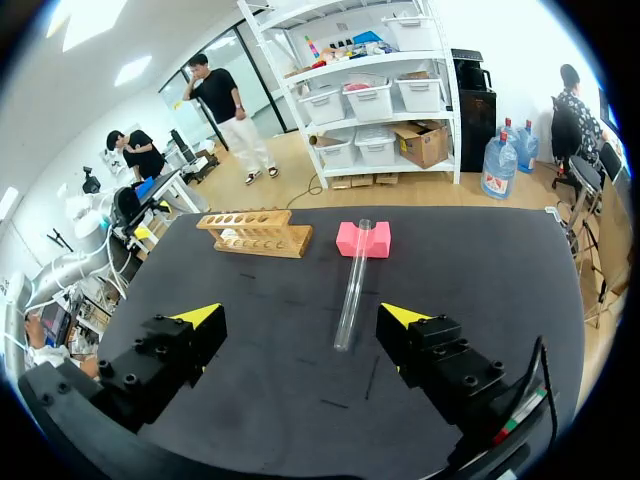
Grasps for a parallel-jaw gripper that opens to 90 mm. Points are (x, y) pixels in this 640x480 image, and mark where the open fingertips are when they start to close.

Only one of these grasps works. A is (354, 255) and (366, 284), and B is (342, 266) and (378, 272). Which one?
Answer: B

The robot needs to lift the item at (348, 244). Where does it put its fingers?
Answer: [[344, 283], [370, 286]]

